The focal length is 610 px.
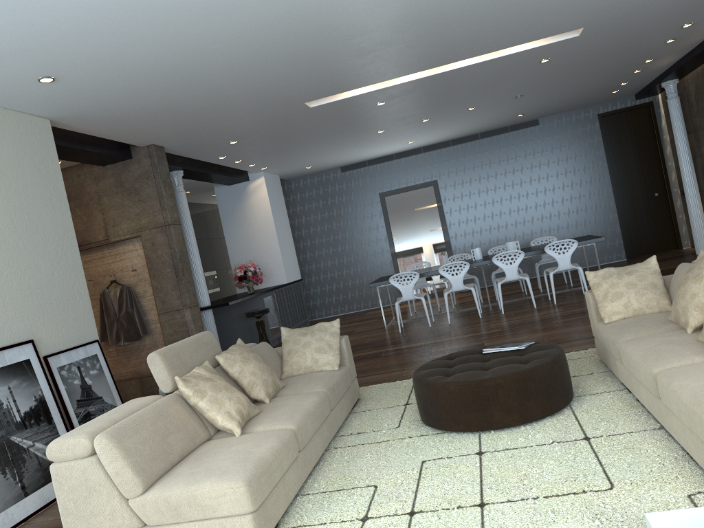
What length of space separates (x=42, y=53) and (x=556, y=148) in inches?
383

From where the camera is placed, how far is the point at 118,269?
7478 millimetres

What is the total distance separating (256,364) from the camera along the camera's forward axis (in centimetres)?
428

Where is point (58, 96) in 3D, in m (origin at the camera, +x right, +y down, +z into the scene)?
(-2.37, -1.35, 4.91)

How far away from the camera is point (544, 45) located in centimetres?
651

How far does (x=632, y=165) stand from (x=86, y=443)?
11174 mm

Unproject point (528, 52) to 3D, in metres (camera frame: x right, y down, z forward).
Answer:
(1.93, -2.32, 6.68)

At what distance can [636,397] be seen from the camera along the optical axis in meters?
3.80

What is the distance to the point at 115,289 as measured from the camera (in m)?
7.44

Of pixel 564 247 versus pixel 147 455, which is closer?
pixel 147 455

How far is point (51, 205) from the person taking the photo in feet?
17.1

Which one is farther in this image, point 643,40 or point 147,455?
point 643,40

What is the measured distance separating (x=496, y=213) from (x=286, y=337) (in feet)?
25.6

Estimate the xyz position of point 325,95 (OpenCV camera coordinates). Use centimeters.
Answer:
(-29, -184, 667)

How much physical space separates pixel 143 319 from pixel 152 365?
12.9 feet

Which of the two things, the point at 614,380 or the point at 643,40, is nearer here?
the point at 614,380

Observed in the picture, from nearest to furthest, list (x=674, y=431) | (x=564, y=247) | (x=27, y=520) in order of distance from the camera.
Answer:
(x=674, y=431) < (x=27, y=520) < (x=564, y=247)

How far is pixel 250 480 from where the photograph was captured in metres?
2.81

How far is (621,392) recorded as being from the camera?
3956 mm

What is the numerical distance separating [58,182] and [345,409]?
3205 millimetres

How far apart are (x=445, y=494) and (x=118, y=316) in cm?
550

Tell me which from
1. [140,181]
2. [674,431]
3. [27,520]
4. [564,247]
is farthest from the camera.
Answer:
[564,247]

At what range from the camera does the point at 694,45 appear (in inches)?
321
